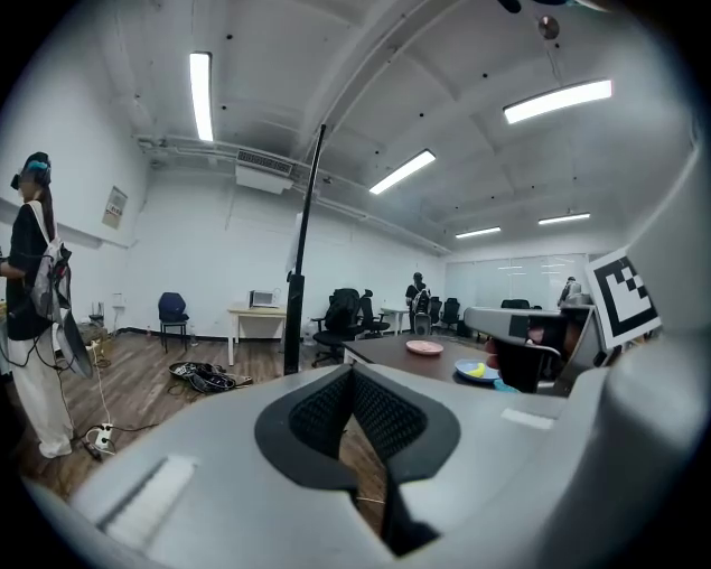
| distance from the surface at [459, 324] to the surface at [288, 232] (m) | 5.71 |
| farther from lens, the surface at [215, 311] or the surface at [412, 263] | surface at [412, 263] |
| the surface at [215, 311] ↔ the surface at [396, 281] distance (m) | 4.53 |
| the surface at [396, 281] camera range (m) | 4.94 |
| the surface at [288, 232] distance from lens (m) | 3.29 |
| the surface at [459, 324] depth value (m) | 5.05 |
